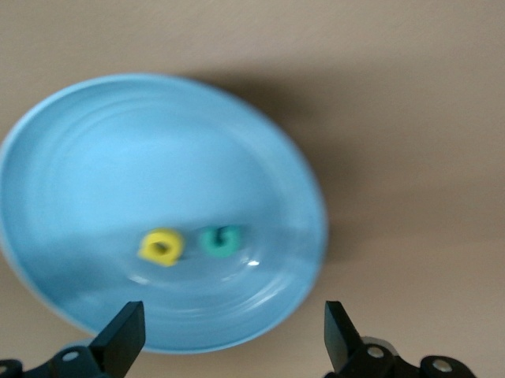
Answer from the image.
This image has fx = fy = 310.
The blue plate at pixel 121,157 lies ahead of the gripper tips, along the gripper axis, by 2.7 cm.
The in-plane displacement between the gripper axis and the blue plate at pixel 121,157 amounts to 7.0 cm to the left and 8.2 cm up.
